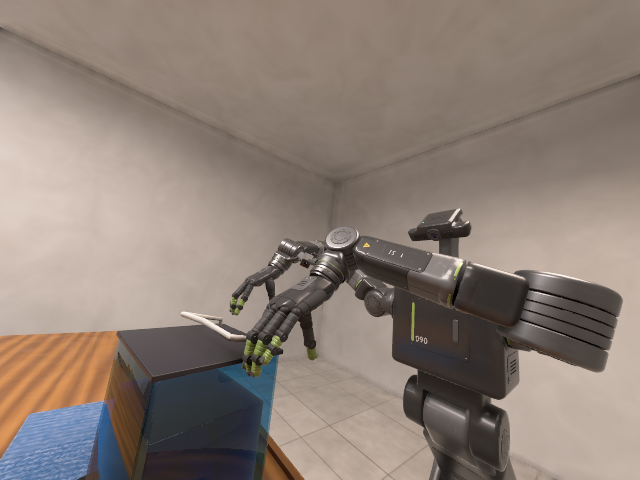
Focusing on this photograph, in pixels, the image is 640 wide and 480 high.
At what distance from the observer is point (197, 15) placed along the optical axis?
166.2 centimetres

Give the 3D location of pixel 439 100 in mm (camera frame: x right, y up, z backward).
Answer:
(1120, 1308, -2170)

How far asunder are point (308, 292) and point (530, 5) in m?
2.236

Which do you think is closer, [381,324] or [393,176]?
[381,324]

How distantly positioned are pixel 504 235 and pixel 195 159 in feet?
11.236

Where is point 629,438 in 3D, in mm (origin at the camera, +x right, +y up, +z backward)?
(1980, -1270, -1481)

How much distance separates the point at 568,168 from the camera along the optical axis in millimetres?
1932

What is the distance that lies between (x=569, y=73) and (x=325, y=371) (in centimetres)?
386.4

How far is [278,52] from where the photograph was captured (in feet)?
6.144

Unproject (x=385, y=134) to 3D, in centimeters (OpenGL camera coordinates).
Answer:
(77.6, 124.9, -274.2)

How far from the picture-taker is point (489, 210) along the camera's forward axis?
2.312 m

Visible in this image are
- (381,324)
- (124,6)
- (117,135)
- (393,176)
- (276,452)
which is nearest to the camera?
(276,452)

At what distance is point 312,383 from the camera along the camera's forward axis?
9.113 ft

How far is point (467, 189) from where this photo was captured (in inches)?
98.70

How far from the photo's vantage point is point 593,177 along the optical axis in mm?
1814

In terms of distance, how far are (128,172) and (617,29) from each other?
4.023m

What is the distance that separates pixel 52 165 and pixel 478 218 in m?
4.032

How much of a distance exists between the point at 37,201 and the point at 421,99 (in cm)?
352.6

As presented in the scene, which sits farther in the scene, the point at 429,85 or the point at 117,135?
the point at 117,135

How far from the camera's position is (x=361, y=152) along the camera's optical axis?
317.4 centimetres

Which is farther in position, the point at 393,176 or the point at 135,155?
the point at 393,176

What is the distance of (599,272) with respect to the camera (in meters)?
1.702

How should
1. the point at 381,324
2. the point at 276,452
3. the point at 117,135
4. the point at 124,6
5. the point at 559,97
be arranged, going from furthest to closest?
the point at 381,324 > the point at 117,135 > the point at 559,97 > the point at 124,6 > the point at 276,452
